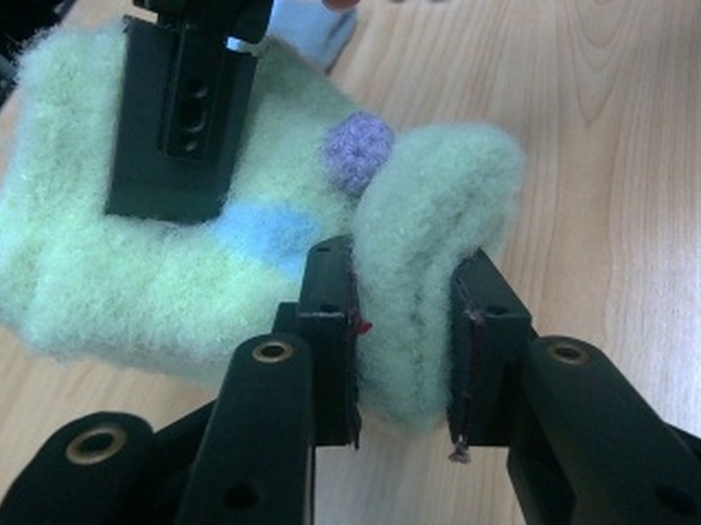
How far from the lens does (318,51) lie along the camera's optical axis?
0.884ft

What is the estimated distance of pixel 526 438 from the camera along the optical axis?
0.228 ft

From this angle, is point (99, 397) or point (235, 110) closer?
point (235, 110)

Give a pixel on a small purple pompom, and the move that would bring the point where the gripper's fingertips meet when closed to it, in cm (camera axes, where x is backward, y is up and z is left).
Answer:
(358, 152), offset (2.4, 2.8, 0.8)

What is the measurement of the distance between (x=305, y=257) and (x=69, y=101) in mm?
61

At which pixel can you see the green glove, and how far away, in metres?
[410, 296], 0.085 metres

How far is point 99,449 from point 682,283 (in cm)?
18.3

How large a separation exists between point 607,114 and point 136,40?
0.196m

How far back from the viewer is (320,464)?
18.0cm

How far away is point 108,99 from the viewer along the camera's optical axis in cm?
10.1

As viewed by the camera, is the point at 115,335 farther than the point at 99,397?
No

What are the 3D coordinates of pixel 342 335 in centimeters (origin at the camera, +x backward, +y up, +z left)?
(-7.0, -1.1, 0.1)

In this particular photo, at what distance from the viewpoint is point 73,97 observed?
10.0 cm

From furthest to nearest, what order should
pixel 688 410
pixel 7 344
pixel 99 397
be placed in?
pixel 7 344 > pixel 99 397 > pixel 688 410

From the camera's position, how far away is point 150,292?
86 mm

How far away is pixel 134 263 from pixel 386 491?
125mm

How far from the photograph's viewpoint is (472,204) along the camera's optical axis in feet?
0.276

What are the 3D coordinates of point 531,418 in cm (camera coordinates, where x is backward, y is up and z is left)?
(-6.8, -2.2, -2.6)

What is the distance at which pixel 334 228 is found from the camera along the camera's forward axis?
0.095 m
